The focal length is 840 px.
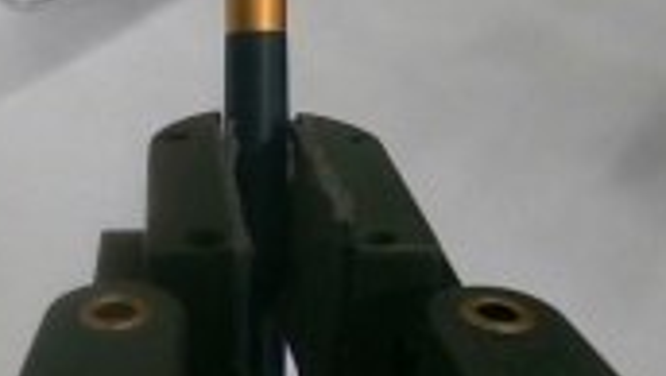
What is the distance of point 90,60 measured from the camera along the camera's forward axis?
0.281 metres

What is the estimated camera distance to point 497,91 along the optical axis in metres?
0.373

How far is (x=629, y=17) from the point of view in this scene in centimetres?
46.6

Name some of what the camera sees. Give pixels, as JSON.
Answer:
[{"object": "dark shaft", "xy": [253, 219]}]

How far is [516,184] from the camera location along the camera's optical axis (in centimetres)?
33.9

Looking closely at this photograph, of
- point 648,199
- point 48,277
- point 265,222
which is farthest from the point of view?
point 648,199

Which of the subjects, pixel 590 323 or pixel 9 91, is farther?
pixel 590 323

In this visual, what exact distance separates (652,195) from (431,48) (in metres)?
0.110

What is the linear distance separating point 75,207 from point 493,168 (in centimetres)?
16.8

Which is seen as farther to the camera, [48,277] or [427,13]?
[427,13]

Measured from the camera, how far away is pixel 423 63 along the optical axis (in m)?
0.362

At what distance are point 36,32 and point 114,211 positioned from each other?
0.075 meters

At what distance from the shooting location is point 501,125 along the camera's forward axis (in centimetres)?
35.9

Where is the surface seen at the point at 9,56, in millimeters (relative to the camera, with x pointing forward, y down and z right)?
(267, -43, -106)

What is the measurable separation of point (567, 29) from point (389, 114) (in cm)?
14.1

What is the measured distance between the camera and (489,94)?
0.368 meters

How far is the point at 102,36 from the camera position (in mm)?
291

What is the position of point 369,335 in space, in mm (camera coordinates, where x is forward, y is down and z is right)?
(81, 14, 3)
